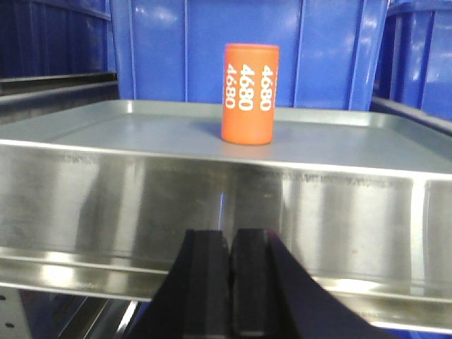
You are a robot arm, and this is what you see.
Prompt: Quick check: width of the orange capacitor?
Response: 1.7 inches

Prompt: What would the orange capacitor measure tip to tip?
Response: 3.1 inches

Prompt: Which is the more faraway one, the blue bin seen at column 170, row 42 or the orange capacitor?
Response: the blue bin

